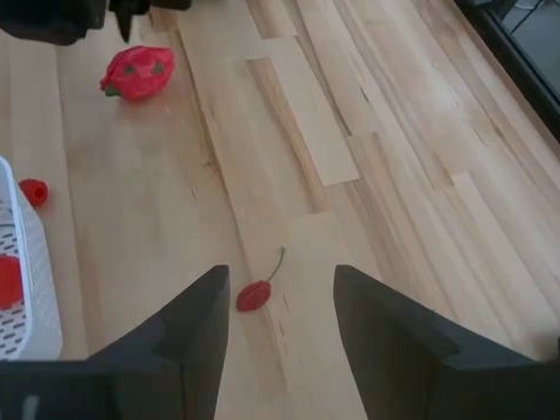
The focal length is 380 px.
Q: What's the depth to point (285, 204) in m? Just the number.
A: 0.359
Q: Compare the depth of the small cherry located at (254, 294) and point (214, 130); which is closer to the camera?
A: small cherry located at (254, 294)
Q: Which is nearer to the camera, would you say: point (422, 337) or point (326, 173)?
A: point (422, 337)
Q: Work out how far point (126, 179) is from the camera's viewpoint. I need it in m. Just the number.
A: 0.342
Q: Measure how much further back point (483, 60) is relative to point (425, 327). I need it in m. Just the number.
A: 0.432
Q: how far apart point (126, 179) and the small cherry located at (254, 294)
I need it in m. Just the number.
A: 0.160
